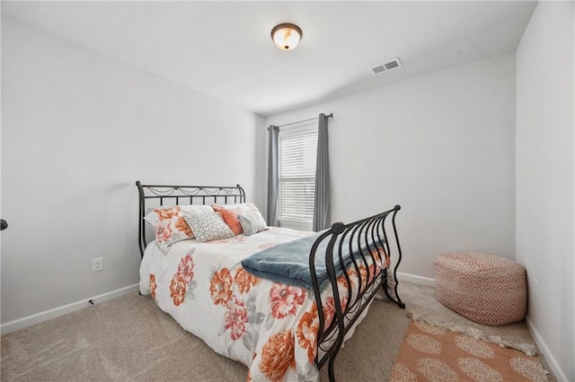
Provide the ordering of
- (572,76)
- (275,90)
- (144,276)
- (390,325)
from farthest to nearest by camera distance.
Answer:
(275,90), (144,276), (390,325), (572,76)

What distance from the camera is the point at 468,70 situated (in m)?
2.46

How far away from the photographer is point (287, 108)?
12.4 feet

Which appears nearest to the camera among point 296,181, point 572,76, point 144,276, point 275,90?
point 572,76

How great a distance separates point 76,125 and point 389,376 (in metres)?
3.09

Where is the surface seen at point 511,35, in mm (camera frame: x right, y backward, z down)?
(1936, -2033, -1346)

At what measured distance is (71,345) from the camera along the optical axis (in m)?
1.62

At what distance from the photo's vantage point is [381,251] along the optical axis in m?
2.03

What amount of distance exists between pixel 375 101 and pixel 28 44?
340cm

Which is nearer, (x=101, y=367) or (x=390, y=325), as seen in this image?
(x=101, y=367)

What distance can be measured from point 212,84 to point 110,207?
1.80m

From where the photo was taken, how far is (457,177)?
251 centimetres

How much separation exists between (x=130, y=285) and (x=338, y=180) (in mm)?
2763

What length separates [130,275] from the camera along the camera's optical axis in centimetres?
248

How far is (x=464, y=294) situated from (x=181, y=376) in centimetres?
220

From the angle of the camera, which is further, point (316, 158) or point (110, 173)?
point (316, 158)

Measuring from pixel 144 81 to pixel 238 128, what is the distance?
4.52ft

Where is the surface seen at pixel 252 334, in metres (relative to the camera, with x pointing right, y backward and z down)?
(-0.19, -1.30, 0.80)

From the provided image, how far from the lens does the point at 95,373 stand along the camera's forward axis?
54.3 inches

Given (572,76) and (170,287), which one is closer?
(572,76)

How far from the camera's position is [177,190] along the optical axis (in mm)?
2883

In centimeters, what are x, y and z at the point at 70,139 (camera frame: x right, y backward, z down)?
(-192, -209, -46)

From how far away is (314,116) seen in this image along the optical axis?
11.7ft
